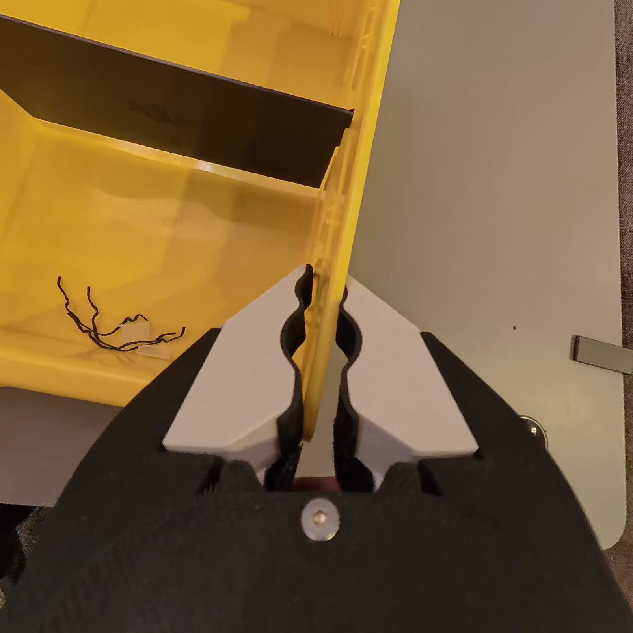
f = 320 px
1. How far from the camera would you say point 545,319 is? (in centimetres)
22.9 centimetres
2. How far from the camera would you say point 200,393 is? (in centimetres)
7.6 centimetres
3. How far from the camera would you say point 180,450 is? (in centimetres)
6.5 centimetres
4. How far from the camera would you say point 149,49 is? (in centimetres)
21.4 centimetres
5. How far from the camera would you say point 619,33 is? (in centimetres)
111.8 centimetres
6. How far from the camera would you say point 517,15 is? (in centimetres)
25.4 centimetres
